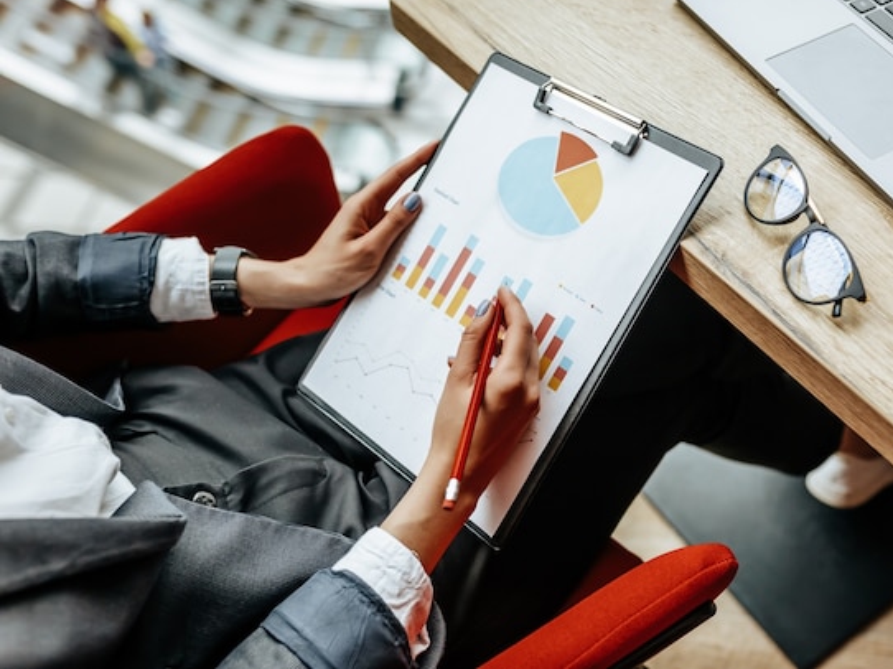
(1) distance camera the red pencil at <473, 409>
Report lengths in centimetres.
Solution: 105.6 centimetres
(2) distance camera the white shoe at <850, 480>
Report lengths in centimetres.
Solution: 157.0 centimetres
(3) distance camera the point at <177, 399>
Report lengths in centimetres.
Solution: 118.8 centimetres
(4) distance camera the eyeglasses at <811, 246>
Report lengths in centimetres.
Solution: 105.1 centimetres
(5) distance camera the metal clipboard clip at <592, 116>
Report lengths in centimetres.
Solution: 111.5 centimetres
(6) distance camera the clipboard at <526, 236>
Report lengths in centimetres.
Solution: 112.2 centimetres
